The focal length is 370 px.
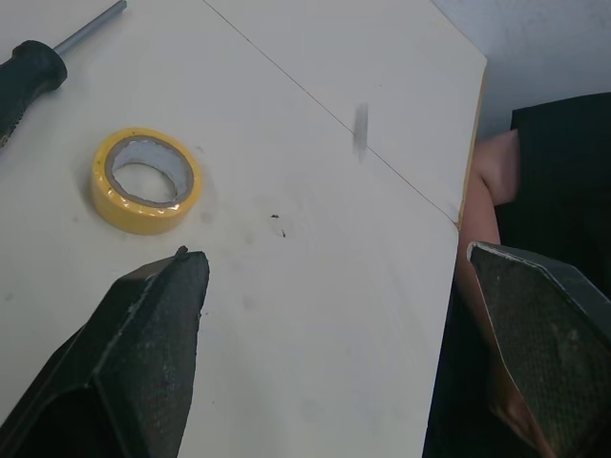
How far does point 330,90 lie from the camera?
1.059ft

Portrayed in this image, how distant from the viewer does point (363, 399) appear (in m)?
0.20

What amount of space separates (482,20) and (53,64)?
1.889 feet

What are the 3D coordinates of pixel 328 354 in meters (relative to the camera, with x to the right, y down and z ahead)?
(0.013, 0.067, 0.204)

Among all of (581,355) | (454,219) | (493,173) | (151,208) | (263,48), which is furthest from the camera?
(493,173)

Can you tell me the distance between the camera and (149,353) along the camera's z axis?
63 mm

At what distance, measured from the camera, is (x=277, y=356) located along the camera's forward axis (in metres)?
0.19

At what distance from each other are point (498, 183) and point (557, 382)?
1.702 feet

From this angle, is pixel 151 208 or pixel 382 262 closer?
pixel 151 208

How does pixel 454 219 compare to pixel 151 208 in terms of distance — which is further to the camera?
pixel 454 219

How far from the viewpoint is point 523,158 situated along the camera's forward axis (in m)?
0.50

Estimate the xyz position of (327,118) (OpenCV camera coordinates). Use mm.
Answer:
(18, -90, 302)

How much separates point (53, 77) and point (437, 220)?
286 mm

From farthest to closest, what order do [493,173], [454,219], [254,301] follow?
[493,173], [454,219], [254,301]

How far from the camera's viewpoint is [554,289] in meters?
0.07

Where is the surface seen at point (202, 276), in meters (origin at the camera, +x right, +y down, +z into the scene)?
(-0.027, 0.012, 0.099)

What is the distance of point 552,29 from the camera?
0.52m

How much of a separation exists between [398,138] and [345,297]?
18.7cm

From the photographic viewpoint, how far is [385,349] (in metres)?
0.23

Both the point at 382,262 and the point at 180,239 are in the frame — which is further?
the point at 382,262

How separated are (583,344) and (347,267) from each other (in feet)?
0.59

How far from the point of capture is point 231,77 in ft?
0.85

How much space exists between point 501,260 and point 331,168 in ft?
0.66
